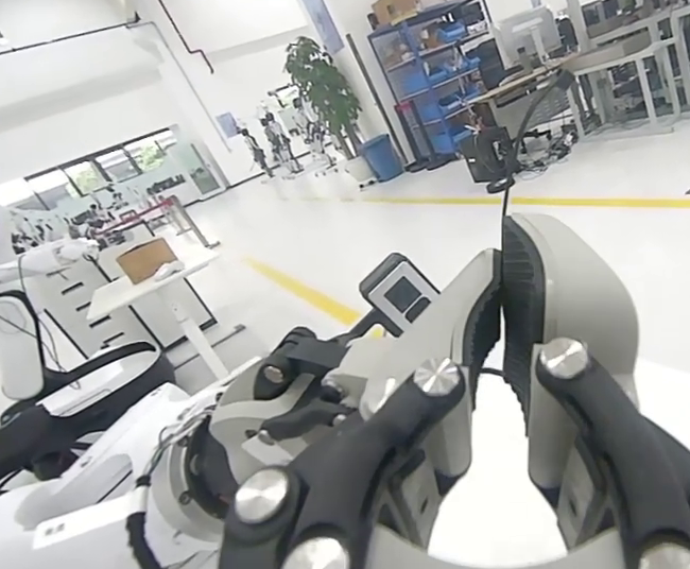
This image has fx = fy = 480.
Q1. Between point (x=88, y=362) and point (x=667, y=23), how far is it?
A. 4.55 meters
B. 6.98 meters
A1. A. 4.55 meters

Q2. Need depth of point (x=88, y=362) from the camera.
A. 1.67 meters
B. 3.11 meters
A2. B. 3.11 meters

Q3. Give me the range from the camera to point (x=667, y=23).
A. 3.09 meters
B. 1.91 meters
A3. A. 3.09 meters

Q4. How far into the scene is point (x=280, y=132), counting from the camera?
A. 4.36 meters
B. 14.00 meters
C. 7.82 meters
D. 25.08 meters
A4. C. 7.82 meters

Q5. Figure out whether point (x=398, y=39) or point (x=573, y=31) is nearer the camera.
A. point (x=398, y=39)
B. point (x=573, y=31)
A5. B. point (x=573, y=31)

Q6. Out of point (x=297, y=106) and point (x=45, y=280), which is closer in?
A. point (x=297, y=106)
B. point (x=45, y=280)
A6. B. point (x=45, y=280)

